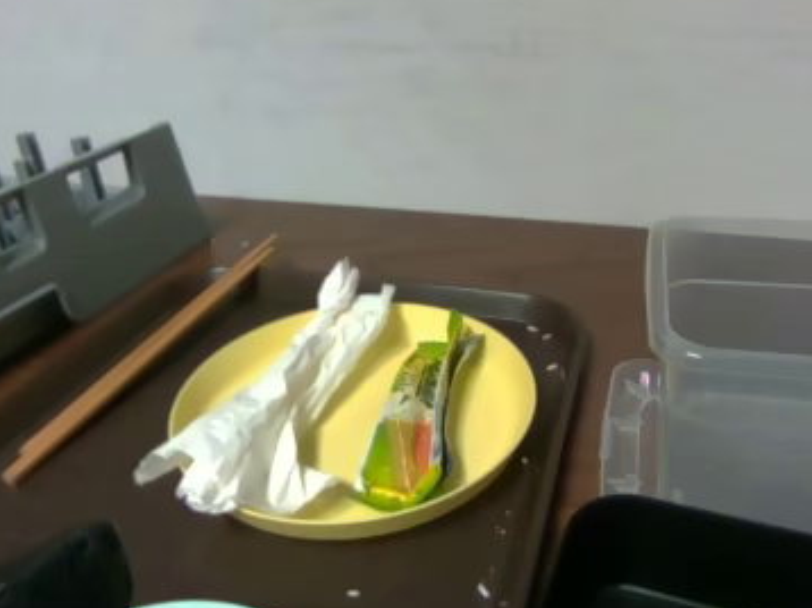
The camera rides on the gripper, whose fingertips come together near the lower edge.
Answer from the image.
Quick one: fingertip distance to the yellow plate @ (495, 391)?
Options: 19.4 cm | 29.9 cm
Answer: 29.9 cm
State the distance between the gripper fingertips and the napkin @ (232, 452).
Options: 24.8 cm | 14.2 cm
Answer: 24.8 cm
How far do I need to slide sideways to line up with the black tray @ (379, 595)?
Options: 4.1 cm right | 4.1 cm left
Answer: 4.1 cm left
Please report the up or down distance, in the wrist camera image, between the gripper's pointing line and the black tray @ (379, 595).
Options: 15.3 cm down | 15.3 cm up
Answer: 15.3 cm down
From the fingertips, how far forward (along the gripper axis) is the black tray @ (379, 595)?
Options: 6.1 cm | 23.5 cm | 9.6 cm | 15.0 cm
Answer: 15.0 cm
